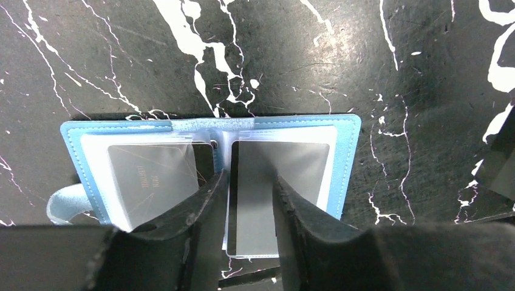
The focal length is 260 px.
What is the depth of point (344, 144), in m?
0.150
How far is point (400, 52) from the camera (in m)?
0.125
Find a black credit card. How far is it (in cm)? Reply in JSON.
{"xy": [161, 171], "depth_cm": 15.6}
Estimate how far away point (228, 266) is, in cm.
20.4
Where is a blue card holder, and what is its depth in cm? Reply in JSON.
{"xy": [84, 133], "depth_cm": 14.2}
